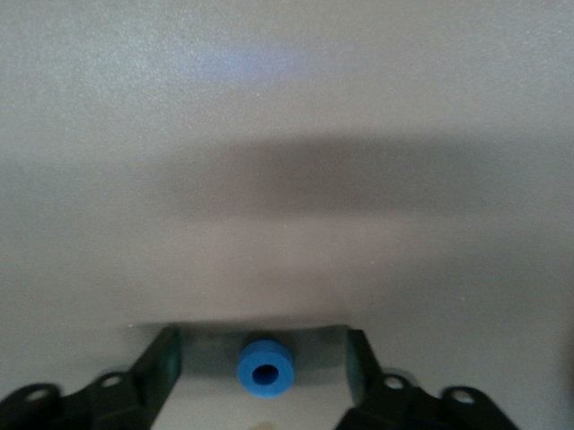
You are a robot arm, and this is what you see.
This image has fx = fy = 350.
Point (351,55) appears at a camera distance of 123 millimetres.
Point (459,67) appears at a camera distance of 124 millimetres.
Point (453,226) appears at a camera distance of 140 millimetres.
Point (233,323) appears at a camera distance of 151 millimetres.
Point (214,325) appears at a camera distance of 151 millimetres.
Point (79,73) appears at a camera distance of 123 millimetres.
